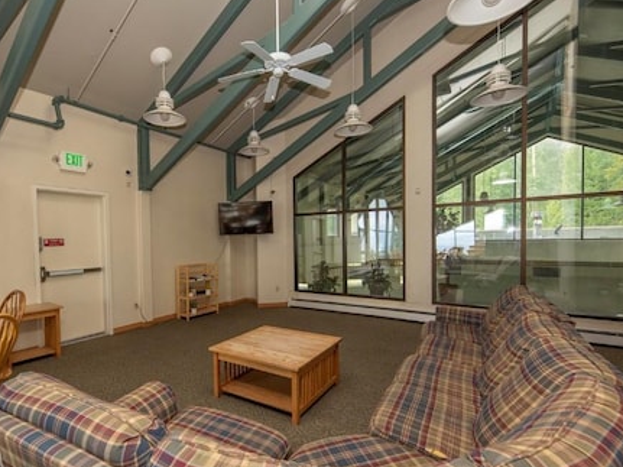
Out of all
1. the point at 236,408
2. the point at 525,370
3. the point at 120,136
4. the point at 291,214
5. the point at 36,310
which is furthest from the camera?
the point at 291,214

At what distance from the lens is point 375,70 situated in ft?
19.0

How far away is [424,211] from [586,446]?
483 cm

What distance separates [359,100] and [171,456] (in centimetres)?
524

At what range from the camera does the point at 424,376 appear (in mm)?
2215

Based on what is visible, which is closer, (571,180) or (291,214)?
(571,180)

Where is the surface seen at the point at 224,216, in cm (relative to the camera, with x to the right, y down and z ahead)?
(-167, -31, 618)

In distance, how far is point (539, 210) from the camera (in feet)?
16.2

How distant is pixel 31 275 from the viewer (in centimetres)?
357

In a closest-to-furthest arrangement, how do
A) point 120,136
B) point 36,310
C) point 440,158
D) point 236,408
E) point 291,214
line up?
point 236,408 < point 36,310 < point 120,136 < point 440,158 < point 291,214

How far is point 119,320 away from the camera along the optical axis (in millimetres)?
4545

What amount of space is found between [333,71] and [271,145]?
5.35 ft

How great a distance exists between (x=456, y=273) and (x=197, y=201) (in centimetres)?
445

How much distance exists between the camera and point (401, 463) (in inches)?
55.1

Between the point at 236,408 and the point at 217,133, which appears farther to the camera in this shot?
the point at 217,133

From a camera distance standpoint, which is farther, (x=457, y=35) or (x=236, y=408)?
(x=457, y=35)

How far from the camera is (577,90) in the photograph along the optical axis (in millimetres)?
4801

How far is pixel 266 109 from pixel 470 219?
363 cm

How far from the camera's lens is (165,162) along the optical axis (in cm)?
478

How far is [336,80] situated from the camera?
6.09 m

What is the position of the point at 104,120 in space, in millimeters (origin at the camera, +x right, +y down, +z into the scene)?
(-2888, -1553, 4431)

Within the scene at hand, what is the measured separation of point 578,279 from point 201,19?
18.1 feet

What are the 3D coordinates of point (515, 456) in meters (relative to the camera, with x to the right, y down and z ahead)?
(0.47, 0.53, 0.85)
